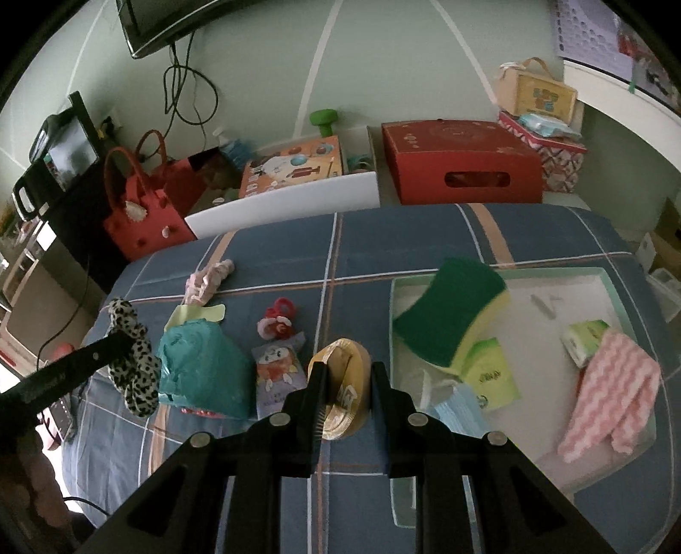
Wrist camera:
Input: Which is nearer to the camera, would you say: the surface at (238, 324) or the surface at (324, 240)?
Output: The surface at (238, 324).
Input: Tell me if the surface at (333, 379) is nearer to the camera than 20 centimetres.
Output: Yes.
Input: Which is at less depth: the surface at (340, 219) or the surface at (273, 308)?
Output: The surface at (273, 308).
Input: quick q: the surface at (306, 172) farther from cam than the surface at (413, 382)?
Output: Yes.
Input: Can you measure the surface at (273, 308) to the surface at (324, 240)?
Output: Roughly 13.8 centimetres.
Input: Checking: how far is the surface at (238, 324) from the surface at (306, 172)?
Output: Roughly 34.1 centimetres.
